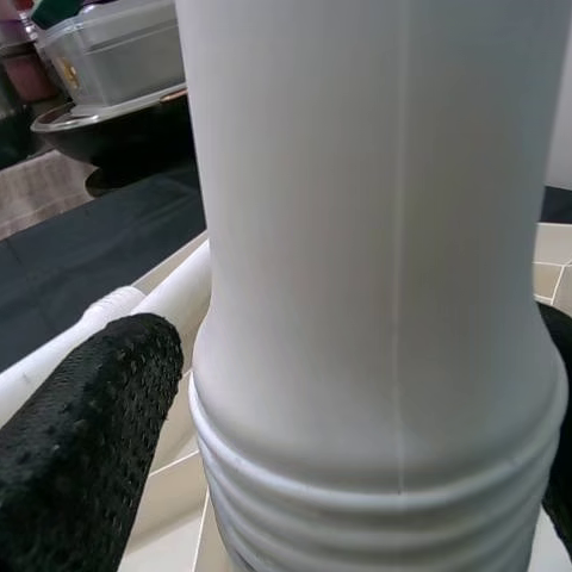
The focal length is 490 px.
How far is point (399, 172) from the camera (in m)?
0.05
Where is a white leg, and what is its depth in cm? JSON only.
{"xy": [379, 393], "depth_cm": 5.6}
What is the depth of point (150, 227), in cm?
51.2
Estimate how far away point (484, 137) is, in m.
0.05
